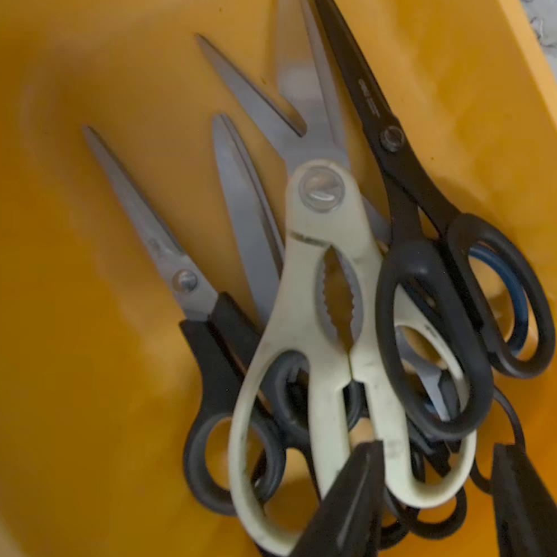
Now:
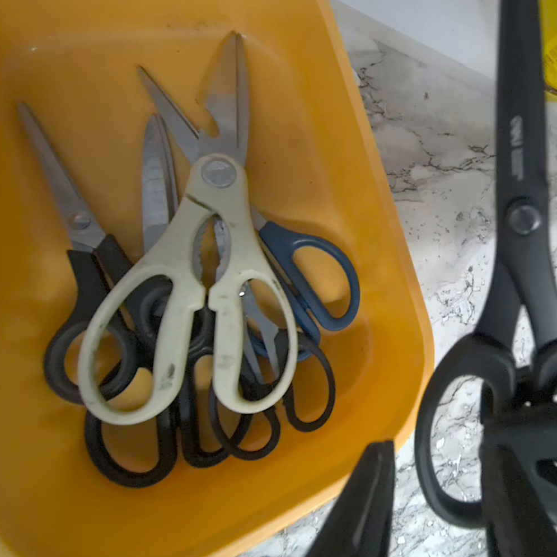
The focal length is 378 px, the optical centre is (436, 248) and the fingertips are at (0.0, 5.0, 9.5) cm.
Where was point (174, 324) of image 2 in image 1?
[325, 415]
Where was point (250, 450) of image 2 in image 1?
[433, 523]
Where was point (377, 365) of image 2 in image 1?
out of view
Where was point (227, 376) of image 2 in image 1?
[398, 466]
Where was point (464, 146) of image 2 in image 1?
out of view
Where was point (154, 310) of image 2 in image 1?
[290, 384]
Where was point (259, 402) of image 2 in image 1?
[442, 489]
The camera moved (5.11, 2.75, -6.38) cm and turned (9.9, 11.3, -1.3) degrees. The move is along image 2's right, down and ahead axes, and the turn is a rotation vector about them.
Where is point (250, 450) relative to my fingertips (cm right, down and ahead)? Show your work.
Match in image 1: (433, 523)
Lens distortion: small
With the camera's turn undone = (433, 523) rotated by (-9.9, -11.3, 1.3) degrees = (342, 647)
Disparity in y = 647 - 450 = 197 px
Pixels from centre = 647 - 248 = 399 px
Depth = (focal length * move down - pixels from centre * move ahead) / disparity = (378 * 2.75 - 399 * (-6.38)) / 197 = (1039.5 - (-2545.62)) / 197 = 3585.12 / 197 = 18.2 cm
Right of the camera ≈ -9.0 cm
Down from the camera ≈ 9.2 cm
Offset = (right, down, depth) - fingertips = (-9.0, 9.2, 18.2) - (0.0, 5.0, 9.5) = (-9.0, 4.2, 8.7) cm
Between the fingers? no
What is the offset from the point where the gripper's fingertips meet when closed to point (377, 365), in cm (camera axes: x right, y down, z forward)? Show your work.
Match in image 1: out of view, so can't triangulate
Depth by eye ≈ 22.3 cm
Right of the camera ≈ -3.5 cm
Down from the camera ≈ 6.5 cm
Offset = (right, down, depth) - fingertips = (-3.5, 6.5, 22.3) - (0.0, 5.0, 9.5) = (-3.5, 1.5, 12.8) cm
Between the fingers? no
